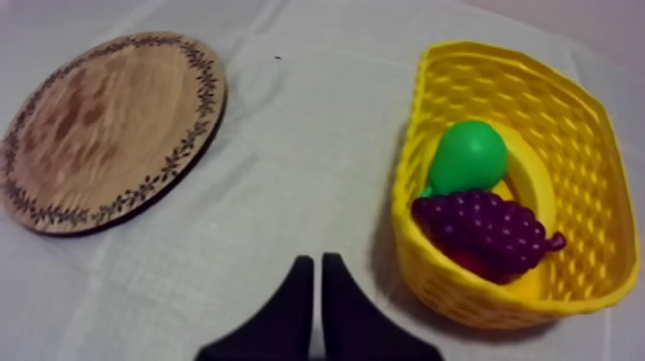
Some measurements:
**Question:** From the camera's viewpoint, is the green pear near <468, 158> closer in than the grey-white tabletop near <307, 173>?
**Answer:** yep

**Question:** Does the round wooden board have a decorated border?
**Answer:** Yes, a leafy pattern.

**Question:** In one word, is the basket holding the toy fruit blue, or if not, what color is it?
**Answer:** Yellow

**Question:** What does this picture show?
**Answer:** A black gripper points toward a table covered with a whitish cloth, with a round wooden board on the left and a basket of toy fruit on the right.

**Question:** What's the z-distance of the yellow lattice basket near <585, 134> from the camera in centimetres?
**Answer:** approximately 28.1 cm

